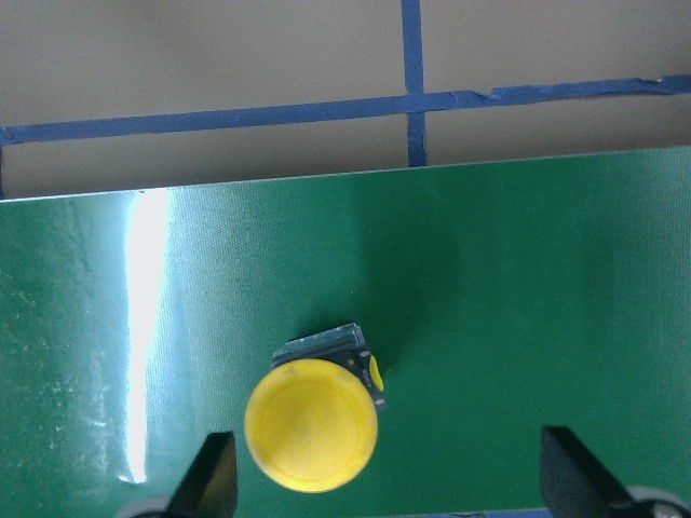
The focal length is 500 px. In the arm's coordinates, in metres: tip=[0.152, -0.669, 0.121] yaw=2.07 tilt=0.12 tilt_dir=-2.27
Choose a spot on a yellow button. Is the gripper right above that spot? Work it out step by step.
Yellow button: at (310, 416)
Going straight down, the gripper lands at: (382, 406)
Error right in the picture ≈ -0.024 m
Error up in the picture ≈ 0.008 m
Picture right, in the arm's axes = (cos(yaw), sin(yaw)) = (cos(2.07), sin(2.07)) = (-0.479, 0.878)
Picture up, in the arm's axes = (-sin(yaw), cos(yaw)) = (-0.878, -0.479)
Move = error right · picture right + error up · picture up = -0.024 · (-0.479, 0.878) + 0.008 · (-0.878, -0.479) = (0.004, -0.025) m
Goal = tip + move = (0.152, -0.669) + (0.004, -0.025) = (0.156, -0.694) m
Length of the move = √(0.004² + (-0.025)²) = 0.025 m
Lined up (within 0.02 m)? 0.025 ≥ 0.02, so no
